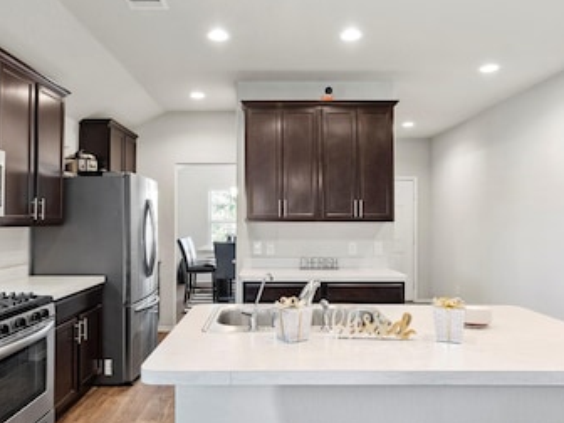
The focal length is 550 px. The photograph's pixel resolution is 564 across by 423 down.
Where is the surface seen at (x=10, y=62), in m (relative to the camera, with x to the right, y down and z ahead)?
(-1.69, -0.92, 3.34)

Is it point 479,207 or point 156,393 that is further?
point 479,207

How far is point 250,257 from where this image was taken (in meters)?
5.07

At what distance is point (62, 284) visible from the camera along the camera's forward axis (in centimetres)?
381

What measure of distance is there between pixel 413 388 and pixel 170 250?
4839 millimetres

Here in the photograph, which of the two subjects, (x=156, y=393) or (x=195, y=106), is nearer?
(x=156, y=393)

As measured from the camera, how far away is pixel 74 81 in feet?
14.4

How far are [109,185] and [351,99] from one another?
2285 mm

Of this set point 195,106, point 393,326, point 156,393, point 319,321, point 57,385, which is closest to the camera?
point 393,326

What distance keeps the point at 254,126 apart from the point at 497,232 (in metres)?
3.08

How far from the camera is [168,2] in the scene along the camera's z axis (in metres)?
3.24

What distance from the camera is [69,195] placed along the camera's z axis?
14.2ft

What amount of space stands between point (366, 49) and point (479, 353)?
2.87 meters

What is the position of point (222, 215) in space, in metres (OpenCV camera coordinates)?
(-1.22, 0.09, 11.05)

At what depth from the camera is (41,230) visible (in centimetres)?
436

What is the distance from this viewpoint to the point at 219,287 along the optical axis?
858 cm

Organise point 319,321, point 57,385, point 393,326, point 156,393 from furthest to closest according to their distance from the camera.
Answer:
point 156,393
point 57,385
point 319,321
point 393,326

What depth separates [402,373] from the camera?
5.37 feet

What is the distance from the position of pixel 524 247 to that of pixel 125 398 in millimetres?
3998

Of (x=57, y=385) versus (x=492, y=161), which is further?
(x=492, y=161)

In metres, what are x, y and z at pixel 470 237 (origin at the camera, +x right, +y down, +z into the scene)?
(2.37, 0.33, 6.93)

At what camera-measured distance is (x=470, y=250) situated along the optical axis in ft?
22.7

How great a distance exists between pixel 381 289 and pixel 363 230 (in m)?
0.76
